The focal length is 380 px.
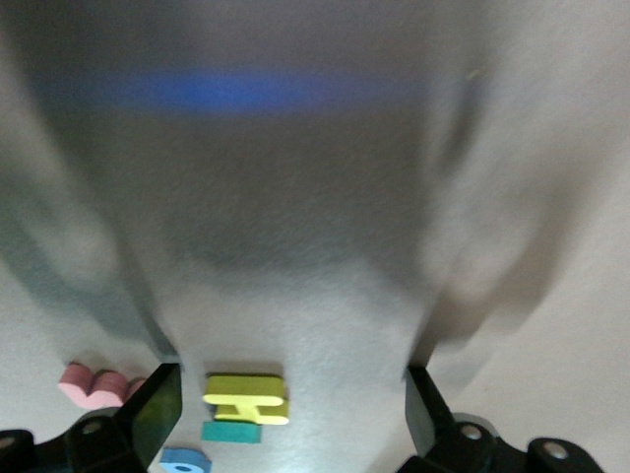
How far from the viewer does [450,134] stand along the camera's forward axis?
7.4cm

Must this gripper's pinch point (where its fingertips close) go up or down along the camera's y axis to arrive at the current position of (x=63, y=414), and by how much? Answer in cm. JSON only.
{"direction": "down", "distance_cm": 2.5}

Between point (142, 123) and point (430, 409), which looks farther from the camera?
point (430, 409)

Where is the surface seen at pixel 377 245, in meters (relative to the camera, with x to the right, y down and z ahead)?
(0.015, 0.001, 0.097)

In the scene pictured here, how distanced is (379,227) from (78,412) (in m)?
0.186

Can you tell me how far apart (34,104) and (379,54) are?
0.215 feet

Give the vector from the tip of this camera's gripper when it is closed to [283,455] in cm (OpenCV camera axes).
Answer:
(-1.0, 6.5, 5.9)

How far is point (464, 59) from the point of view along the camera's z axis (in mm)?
64

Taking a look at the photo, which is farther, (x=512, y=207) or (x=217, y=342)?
(x=217, y=342)

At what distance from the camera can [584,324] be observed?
0.387 feet

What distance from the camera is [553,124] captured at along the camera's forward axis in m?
0.071

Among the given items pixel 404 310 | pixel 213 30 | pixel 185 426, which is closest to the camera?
pixel 213 30

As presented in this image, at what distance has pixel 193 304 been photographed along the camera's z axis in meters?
0.118

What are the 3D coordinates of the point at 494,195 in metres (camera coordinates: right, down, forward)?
(0.039, -0.010, 0.084)

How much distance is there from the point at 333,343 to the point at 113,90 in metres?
0.098

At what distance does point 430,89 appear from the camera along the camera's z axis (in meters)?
0.068

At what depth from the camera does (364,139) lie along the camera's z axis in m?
0.076

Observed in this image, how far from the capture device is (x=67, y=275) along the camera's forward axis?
0.362 feet

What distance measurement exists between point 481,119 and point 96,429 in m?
0.121

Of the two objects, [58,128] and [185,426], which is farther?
[185,426]

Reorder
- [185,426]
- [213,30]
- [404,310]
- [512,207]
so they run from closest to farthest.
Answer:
[213,30]
[512,207]
[404,310]
[185,426]

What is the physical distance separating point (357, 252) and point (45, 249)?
0.276ft

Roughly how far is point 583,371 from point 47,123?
0.179 m

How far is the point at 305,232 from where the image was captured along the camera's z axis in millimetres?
94

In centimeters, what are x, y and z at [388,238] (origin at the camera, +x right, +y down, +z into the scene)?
(1.7, 0.0, 9.5)

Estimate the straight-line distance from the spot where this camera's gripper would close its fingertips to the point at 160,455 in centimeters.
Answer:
12.8

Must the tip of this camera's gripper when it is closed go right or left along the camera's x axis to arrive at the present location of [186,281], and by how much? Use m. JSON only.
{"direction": "left", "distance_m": 0.028}
